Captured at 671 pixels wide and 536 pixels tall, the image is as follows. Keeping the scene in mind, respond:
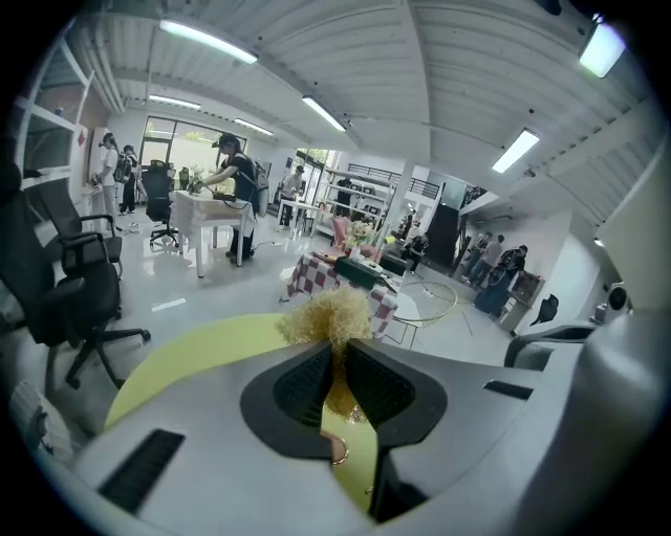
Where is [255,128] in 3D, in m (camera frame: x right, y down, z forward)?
(-2.217, -3.714, 3.250)

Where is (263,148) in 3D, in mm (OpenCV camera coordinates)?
(-2339, -3727, 4159)

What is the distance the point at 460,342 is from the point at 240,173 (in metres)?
3.41

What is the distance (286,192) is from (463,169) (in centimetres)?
444.3

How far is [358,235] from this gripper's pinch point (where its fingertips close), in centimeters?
91.4

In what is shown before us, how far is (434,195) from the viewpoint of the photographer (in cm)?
416.6

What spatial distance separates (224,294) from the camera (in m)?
1.32

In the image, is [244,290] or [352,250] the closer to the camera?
[352,250]

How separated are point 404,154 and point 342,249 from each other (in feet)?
12.95

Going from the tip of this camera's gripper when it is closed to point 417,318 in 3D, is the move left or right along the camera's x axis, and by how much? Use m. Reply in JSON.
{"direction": "right", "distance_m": 0.582}

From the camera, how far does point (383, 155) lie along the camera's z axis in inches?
146.25

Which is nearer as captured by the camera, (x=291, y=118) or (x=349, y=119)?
(x=349, y=119)

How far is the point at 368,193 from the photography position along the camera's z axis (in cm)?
387.9

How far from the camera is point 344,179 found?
4098 millimetres

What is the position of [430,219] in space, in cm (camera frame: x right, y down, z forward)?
(295.6, -141.1, 448.9)

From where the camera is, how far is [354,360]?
0.10 m

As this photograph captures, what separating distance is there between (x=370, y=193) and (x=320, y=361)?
4330 millimetres

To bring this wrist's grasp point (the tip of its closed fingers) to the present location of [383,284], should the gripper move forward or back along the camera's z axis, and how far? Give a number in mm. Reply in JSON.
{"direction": "forward", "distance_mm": 829}

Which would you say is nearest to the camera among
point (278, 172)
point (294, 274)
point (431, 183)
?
point (294, 274)

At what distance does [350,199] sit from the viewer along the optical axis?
425.3 centimetres

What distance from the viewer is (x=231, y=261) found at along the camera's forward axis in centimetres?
185.7

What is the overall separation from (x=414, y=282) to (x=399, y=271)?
8.087 feet

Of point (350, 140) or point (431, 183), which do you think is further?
point (431, 183)

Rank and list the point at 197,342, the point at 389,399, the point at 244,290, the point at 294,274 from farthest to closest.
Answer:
the point at 244,290, the point at 294,274, the point at 197,342, the point at 389,399

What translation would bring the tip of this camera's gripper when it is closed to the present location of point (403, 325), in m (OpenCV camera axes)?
(0.790, 0.684, 1.644)

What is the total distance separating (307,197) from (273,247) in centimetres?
287.2

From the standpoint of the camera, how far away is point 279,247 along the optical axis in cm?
278.2
